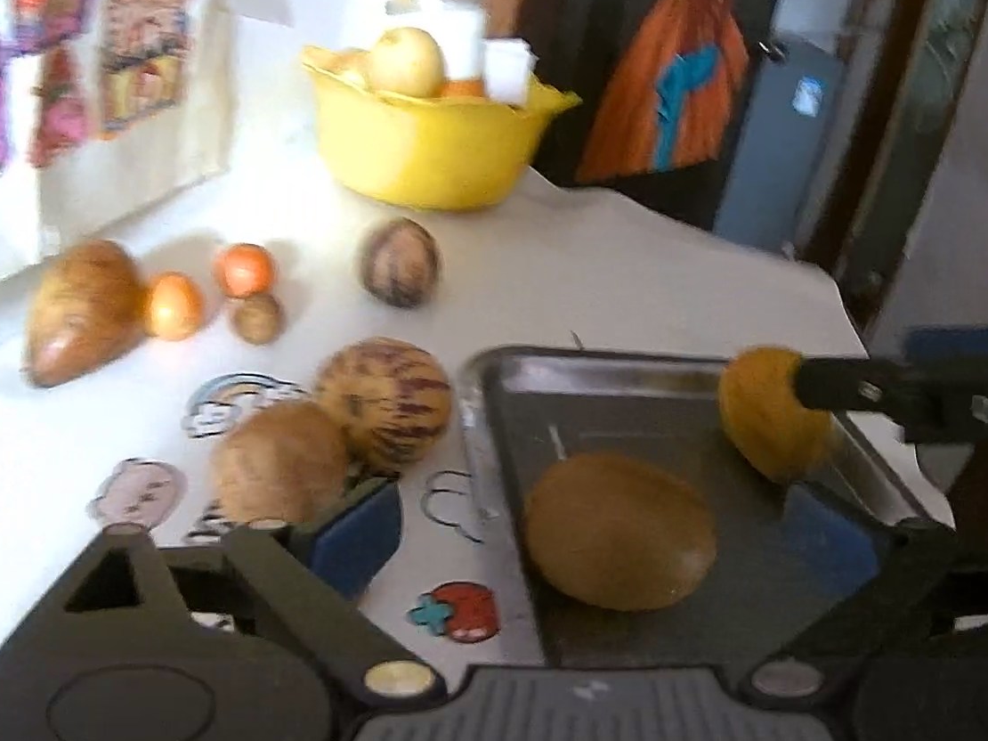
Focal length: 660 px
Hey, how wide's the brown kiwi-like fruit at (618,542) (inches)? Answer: 2.5
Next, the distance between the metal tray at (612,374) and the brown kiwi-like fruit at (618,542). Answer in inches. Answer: 5.7
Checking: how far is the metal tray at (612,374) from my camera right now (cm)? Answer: 33.5
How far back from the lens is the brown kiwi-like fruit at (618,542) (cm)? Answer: 19.6
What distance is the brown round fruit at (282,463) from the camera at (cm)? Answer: 17.9
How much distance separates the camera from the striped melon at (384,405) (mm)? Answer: 221
